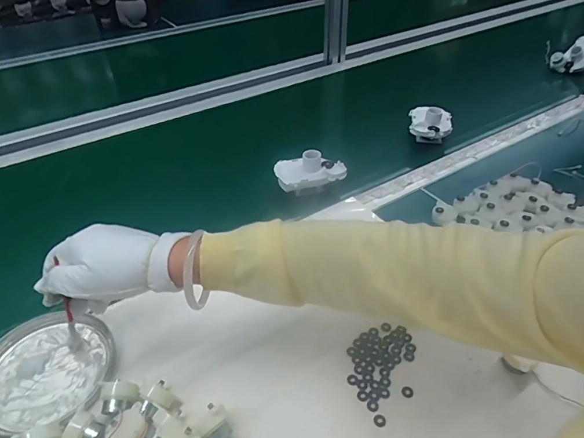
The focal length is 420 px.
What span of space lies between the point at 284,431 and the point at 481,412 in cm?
18.0

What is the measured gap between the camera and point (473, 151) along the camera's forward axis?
2.334 feet

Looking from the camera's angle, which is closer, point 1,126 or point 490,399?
point 490,399

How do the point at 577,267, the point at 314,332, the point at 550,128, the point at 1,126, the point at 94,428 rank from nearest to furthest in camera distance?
1. the point at 577,267
2. the point at 94,428
3. the point at 314,332
4. the point at 550,128
5. the point at 1,126

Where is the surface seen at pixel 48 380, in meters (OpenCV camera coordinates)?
(-0.241, 0.160, 0.418)

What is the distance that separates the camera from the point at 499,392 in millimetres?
398

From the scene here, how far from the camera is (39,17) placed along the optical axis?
190.7 centimetres

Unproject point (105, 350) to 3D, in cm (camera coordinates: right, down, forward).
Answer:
(-19.5, 13.8, 44.2)

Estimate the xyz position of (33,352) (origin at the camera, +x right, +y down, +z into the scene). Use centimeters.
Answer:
(-27.0, 13.9, 44.1)

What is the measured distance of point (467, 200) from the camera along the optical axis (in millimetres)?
577

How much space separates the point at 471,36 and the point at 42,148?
1.25m

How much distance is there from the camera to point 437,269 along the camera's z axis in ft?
1.03

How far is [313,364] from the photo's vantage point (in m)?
0.43

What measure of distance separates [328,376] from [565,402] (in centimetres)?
21.5

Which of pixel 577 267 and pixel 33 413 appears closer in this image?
pixel 577 267

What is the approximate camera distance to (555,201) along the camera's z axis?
56.9 centimetres

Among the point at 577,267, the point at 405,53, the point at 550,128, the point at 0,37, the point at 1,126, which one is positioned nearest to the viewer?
the point at 577,267

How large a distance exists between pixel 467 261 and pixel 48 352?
0.42 meters

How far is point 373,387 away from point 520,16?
1.42m

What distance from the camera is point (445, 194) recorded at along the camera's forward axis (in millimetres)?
643

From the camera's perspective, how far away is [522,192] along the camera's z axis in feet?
1.94

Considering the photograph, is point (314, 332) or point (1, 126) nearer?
point (314, 332)

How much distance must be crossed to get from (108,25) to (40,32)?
1.02 m
